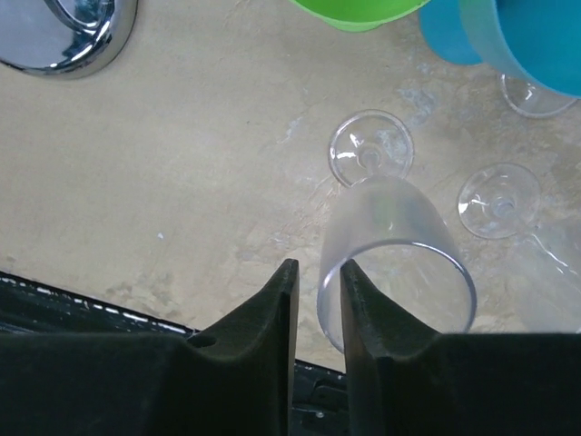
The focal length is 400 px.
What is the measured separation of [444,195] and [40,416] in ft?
1.083

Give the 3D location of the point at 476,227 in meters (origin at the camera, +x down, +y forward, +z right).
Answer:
(0.008, 0.331, 0.162)

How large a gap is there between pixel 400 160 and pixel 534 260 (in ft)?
0.507

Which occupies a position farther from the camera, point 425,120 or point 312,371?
point 312,371

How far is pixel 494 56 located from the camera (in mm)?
153

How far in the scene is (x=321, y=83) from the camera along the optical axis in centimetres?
30.4

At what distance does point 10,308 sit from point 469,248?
1.536ft

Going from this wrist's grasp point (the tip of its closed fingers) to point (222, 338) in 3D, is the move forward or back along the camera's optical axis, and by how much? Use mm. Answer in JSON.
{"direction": "back", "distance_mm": 72}

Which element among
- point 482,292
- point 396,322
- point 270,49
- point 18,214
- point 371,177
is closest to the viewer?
point 396,322

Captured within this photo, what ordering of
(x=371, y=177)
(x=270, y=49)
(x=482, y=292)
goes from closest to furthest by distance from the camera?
(x=270, y=49) < (x=371, y=177) < (x=482, y=292)

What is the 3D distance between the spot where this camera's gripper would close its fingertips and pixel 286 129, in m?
0.195

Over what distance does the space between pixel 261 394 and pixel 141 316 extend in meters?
0.394

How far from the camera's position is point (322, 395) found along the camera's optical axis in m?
0.423

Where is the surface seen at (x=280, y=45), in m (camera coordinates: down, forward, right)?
(-0.129, 0.298, -0.007)

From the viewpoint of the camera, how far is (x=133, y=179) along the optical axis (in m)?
0.359

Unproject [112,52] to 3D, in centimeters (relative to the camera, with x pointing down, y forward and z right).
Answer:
(-12.6, 31.2, -13.5)

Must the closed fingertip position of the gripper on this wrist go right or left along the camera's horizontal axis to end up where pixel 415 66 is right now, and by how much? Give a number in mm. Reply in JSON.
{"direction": "right", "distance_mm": 83}

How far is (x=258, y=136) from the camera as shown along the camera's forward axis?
0.327 m

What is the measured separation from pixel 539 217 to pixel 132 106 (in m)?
0.353

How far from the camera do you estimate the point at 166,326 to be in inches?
16.49

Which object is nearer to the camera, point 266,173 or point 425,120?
point 425,120

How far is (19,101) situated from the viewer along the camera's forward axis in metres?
0.345

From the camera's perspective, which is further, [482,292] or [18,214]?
[18,214]

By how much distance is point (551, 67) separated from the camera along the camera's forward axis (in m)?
0.147

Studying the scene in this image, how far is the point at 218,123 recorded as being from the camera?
32.8 cm

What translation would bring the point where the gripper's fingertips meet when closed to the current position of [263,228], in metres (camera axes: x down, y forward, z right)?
(-0.008, 0.211, -0.034)

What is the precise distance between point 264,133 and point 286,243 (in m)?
0.101
